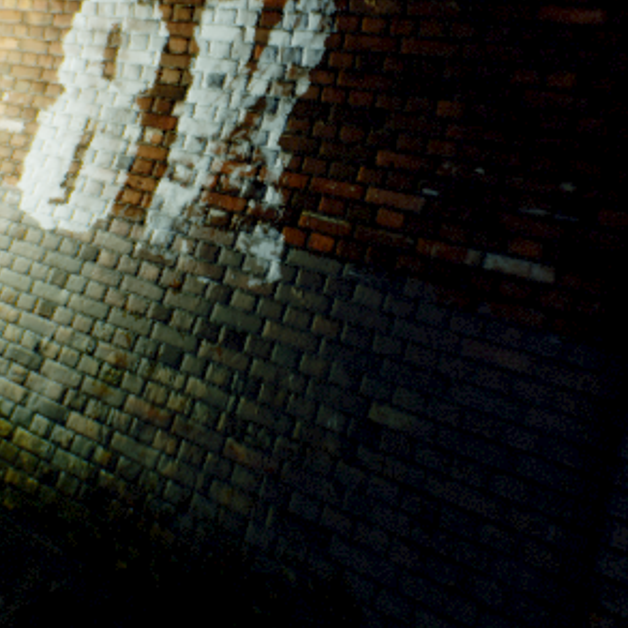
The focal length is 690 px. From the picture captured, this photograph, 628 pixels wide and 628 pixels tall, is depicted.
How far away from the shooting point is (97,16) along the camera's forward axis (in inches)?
161

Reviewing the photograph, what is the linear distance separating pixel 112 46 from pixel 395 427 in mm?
2854

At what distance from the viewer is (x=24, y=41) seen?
4.44m

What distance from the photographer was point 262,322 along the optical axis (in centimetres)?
336

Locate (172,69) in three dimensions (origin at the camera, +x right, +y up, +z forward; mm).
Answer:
(-826, 1429, 3832)

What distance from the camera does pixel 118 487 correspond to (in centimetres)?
354

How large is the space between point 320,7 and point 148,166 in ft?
4.36

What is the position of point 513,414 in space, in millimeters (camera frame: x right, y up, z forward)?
(788, -375, 2803)

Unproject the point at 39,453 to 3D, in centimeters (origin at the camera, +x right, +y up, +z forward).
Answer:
(-141, -68, 379)

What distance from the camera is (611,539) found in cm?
240

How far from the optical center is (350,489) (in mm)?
3041

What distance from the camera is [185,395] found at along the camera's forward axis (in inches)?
137

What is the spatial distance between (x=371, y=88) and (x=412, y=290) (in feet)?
3.34

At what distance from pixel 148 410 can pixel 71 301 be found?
847mm

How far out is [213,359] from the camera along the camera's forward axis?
11.3 feet

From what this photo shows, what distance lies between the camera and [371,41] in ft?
10.5

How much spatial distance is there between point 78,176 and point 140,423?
5.08 feet

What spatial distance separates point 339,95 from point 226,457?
1806 mm
